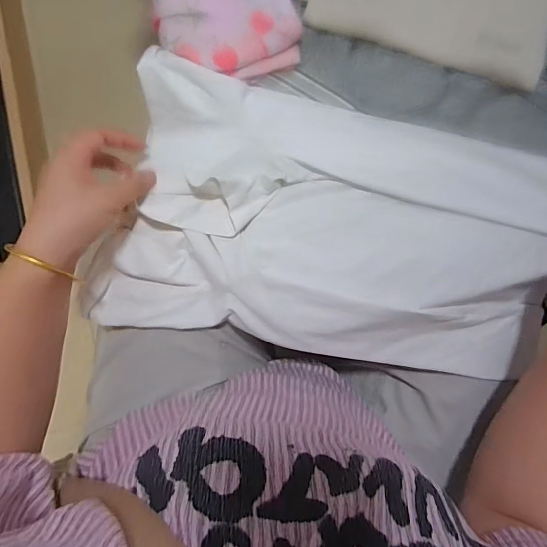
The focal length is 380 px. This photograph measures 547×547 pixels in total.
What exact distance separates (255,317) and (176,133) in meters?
0.223

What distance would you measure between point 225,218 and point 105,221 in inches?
4.53

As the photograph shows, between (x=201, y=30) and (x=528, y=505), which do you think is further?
(x=201, y=30)

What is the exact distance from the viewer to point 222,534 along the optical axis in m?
0.232

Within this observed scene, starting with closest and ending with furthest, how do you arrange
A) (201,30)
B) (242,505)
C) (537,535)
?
(242,505), (537,535), (201,30)

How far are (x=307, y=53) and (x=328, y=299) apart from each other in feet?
0.969

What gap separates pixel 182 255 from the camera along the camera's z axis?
0.432 m

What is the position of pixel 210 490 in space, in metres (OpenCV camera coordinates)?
(-0.038, 0.133, 0.262)

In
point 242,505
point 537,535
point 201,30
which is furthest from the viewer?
point 201,30

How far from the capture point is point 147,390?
476mm

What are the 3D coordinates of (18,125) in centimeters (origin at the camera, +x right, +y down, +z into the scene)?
(-55.3, -32.7, 85.5)

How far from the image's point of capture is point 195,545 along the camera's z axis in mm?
230

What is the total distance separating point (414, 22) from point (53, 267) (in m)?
0.476

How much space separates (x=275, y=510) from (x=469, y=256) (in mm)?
329

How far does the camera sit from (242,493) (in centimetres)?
26.4

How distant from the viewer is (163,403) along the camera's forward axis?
445mm

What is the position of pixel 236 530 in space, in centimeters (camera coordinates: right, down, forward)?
(-1.9, 14.3, 23.7)

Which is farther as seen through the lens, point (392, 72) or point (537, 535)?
point (392, 72)

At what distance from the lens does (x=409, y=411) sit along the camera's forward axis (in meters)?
0.489

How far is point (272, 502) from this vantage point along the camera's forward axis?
262 millimetres

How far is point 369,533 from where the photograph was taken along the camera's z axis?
0.247m

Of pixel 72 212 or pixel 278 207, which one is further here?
pixel 278 207

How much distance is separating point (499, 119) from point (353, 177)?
19.9cm
